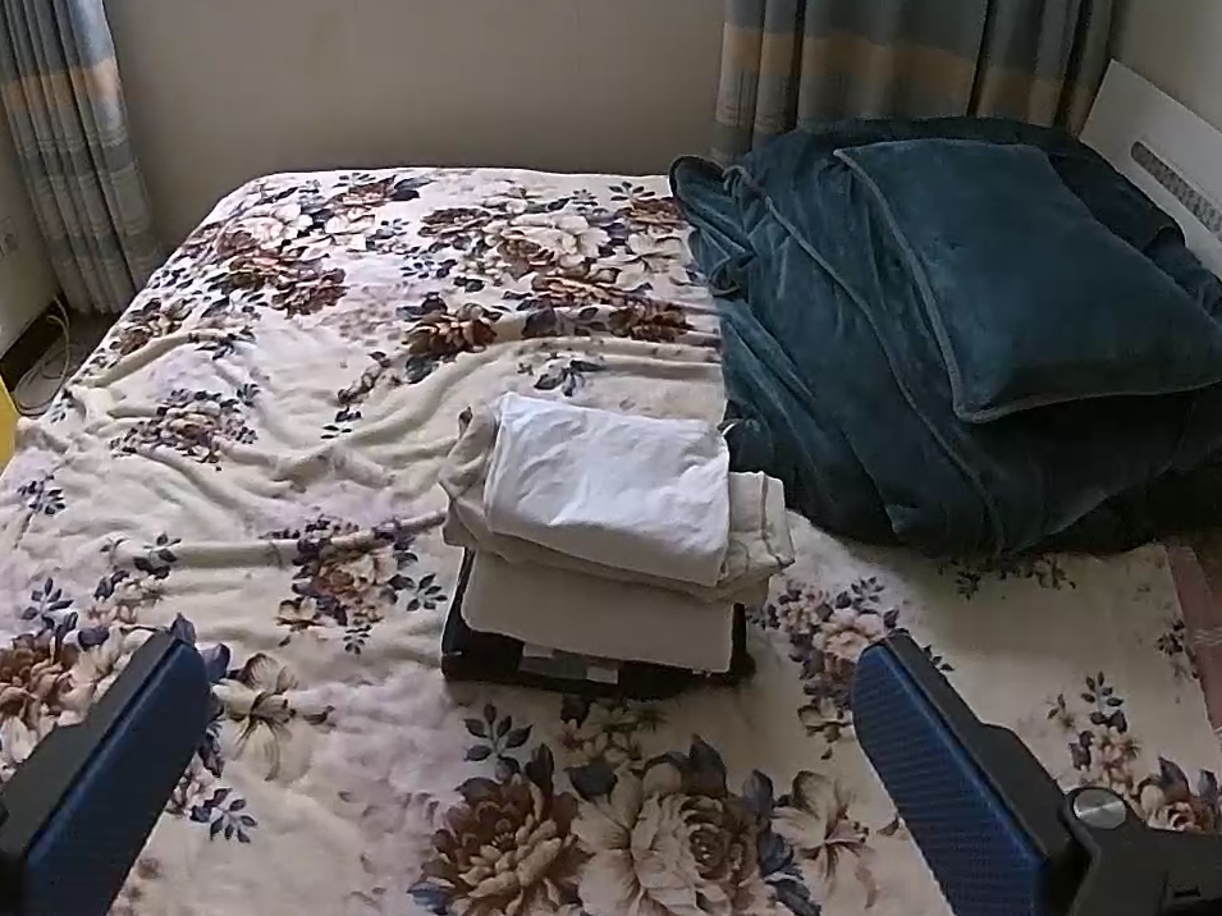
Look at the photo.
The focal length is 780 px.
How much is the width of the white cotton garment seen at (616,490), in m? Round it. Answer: About 0.22m.
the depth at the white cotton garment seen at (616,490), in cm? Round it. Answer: Estimated at 68cm.
